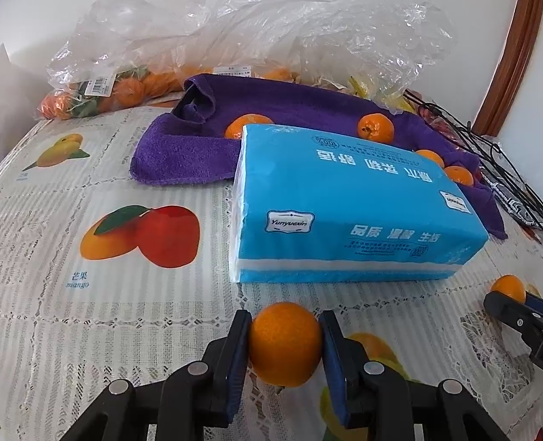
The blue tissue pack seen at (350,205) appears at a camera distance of 4.5 in.
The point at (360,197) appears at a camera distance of 4.6 in.
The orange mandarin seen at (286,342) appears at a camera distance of 3.6 in.
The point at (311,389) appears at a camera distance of 4.1 in.
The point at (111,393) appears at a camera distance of 2.2 in.
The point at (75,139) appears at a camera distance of 9.2 in.
